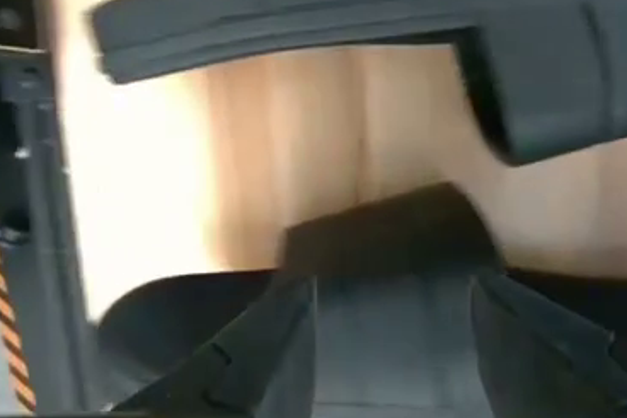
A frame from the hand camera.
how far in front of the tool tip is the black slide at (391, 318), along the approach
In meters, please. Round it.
0.05 m
